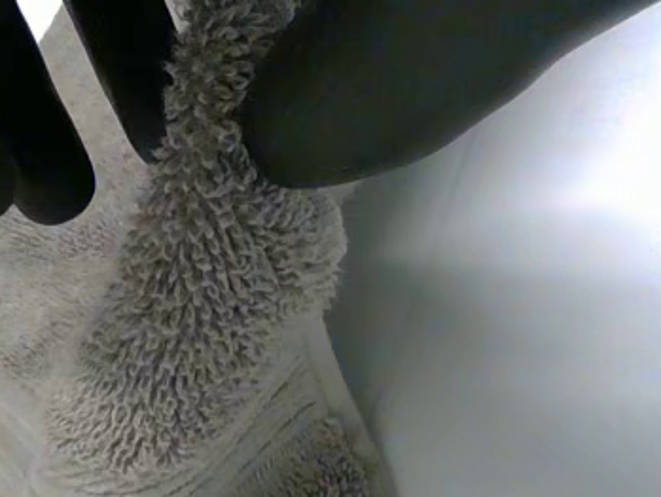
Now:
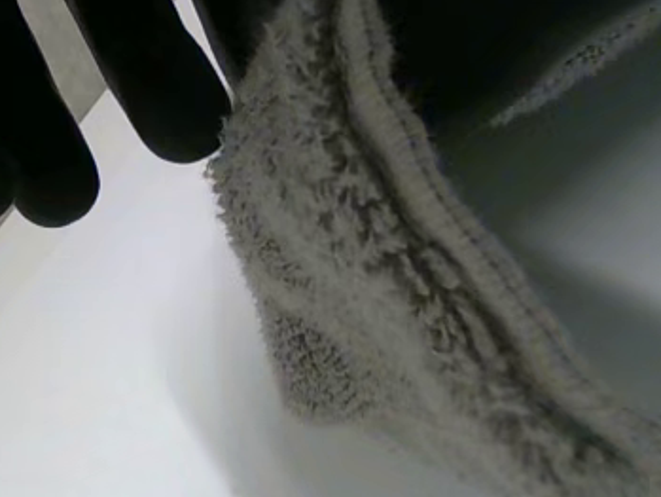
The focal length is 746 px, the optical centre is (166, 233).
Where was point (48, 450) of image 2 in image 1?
out of view
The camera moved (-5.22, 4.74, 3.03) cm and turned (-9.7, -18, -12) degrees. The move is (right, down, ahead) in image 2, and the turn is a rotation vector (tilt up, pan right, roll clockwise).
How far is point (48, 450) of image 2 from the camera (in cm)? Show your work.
Same point in image 1: out of view, so can't triangulate
Depth ≈ 34.3 cm
